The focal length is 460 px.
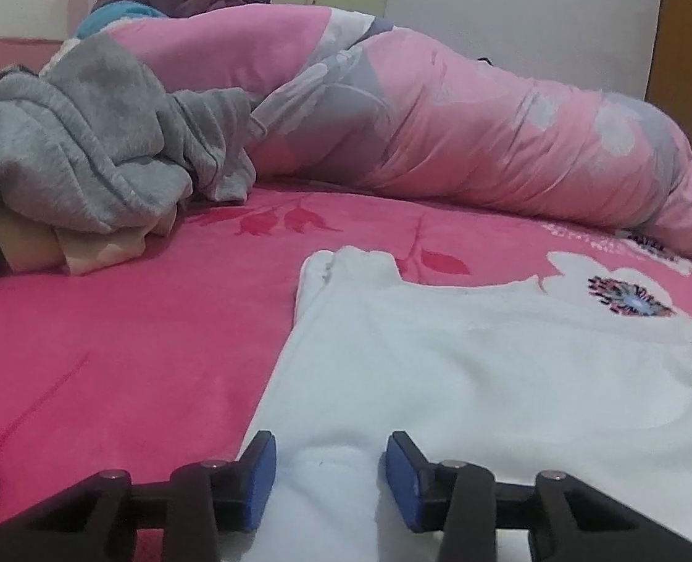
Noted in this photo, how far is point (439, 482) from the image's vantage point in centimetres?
9.8

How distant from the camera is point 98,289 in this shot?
26.2 centimetres

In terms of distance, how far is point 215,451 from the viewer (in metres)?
0.157

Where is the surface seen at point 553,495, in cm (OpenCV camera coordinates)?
(4.3, 4.2, 7.9)

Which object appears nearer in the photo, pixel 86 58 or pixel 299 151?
pixel 86 58

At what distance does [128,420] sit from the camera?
0.530ft

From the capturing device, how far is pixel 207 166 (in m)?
0.413

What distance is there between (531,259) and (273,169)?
1.064ft

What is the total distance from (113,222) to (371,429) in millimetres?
235

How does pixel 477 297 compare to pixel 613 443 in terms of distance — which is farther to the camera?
pixel 477 297

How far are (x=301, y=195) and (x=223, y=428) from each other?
0.406 meters

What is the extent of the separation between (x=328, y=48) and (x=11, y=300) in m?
0.463

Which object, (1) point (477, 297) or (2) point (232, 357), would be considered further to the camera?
(1) point (477, 297)

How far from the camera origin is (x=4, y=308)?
0.215 metres

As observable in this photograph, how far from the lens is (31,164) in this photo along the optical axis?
0.770 ft

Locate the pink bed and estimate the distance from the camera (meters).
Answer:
(108, 336), 0.212 meters

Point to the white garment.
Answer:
(540, 384)

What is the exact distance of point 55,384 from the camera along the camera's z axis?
6.70 inches

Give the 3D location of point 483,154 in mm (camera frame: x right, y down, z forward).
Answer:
(184, -173, 585)
